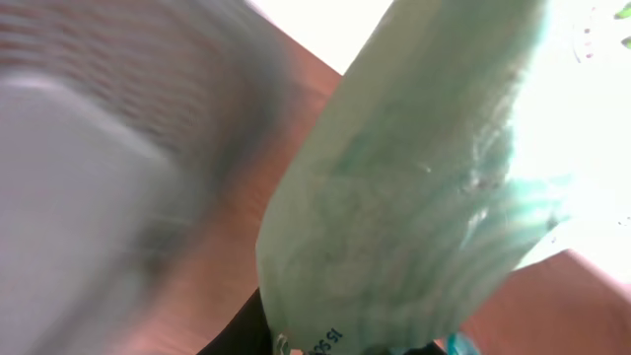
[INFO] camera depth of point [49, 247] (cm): 34.1
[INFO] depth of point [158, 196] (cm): 40.8
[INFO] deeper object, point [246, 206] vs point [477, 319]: point [477, 319]
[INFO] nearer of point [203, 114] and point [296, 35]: point [203, 114]
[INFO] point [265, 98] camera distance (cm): 53.0
